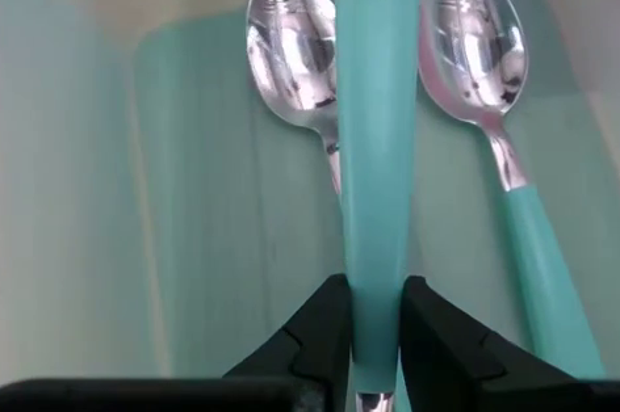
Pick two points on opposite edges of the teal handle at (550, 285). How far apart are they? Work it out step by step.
Actual size ≈ 1.6 cm
Edges: (524, 295), (571, 278)
Size in pixels = √((571 − 524)² + (295 − 278)²) = 50 px
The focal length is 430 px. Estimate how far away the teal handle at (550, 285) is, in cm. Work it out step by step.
Distance from the camera = focal length × actual size ÷ size in pixels = 430 × 1.6 ÷ 50 = 13.8 cm
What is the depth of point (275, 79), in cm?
14.7
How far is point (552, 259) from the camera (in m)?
0.14
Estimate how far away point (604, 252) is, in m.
0.14
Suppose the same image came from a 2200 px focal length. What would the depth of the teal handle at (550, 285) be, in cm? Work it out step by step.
Distance from the camera = focal length × actual size ÷ size in pixels = 2200 × 1.6 ÷ 50 = 70.4 cm
